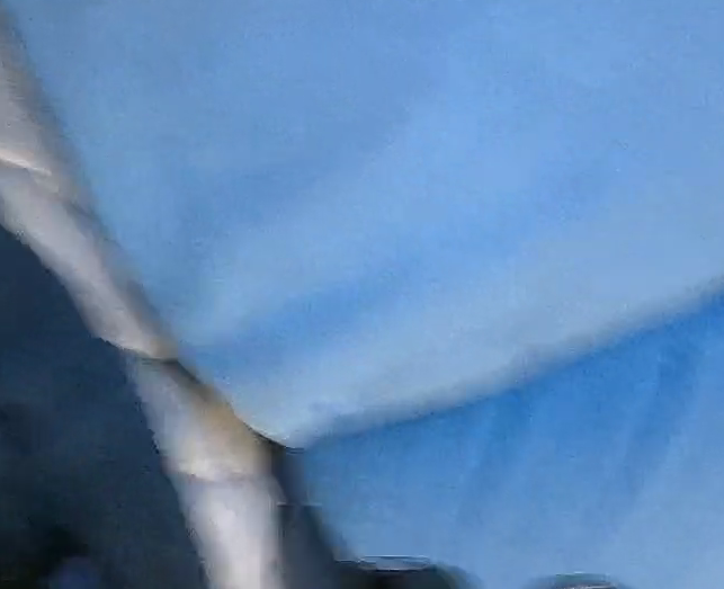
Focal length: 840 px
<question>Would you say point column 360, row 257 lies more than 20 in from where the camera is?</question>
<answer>no</answer>
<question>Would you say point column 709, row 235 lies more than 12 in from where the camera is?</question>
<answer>no</answer>
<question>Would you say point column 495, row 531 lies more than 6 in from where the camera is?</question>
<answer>yes</answer>
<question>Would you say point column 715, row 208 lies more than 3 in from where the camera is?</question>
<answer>yes</answer>
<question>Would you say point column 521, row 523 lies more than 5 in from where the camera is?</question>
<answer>yes</answer>
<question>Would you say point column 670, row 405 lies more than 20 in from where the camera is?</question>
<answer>no</answer>
